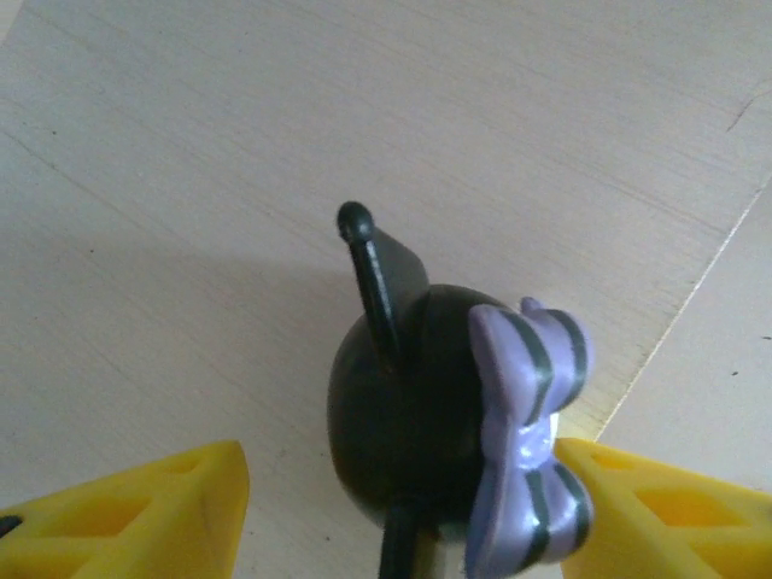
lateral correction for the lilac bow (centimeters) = 1.5 right
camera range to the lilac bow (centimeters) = 5.2
